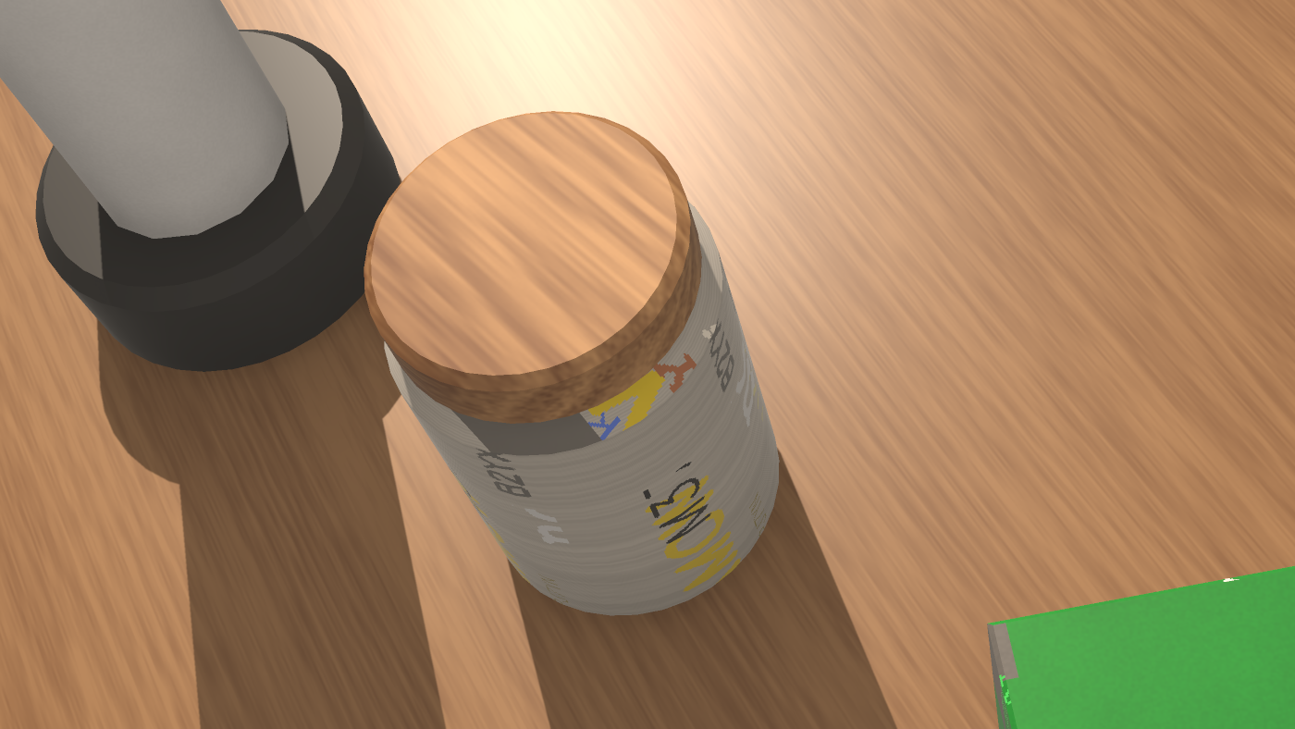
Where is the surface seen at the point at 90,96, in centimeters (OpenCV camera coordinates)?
(-11.4, -5.5, 36.7)

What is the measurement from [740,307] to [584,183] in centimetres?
10.4

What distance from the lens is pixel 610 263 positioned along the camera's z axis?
30.3cm

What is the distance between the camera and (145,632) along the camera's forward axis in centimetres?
39.9

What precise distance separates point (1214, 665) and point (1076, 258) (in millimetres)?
153

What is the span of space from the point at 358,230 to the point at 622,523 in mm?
121

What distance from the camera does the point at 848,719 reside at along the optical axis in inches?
14.00

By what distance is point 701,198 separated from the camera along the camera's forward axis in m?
0.43

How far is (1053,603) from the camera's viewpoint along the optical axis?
1.178 feet

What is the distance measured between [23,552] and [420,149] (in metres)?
0.14

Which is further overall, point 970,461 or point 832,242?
point 832,242

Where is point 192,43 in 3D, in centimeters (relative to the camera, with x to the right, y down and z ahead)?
(-9.5, -6.7, 37.4)

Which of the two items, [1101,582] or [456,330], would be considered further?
[1101,582]

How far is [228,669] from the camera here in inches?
15.34

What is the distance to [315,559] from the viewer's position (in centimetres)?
39.9

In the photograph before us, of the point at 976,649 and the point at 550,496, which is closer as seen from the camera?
the point at 550,496

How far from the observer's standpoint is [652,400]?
1.016 ft

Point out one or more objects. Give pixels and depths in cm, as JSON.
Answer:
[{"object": "jar", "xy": [576, 359], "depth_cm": 29.5}]
